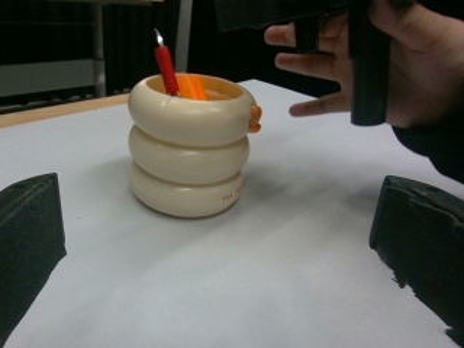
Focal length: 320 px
How wide is the cream ringed pen holder @ (187, 134), for grasping purposes in cm? about 9.6 centimetres
What's the camera's distance to the red pen @ (163, 52) in cm? about 26.5 centimetres
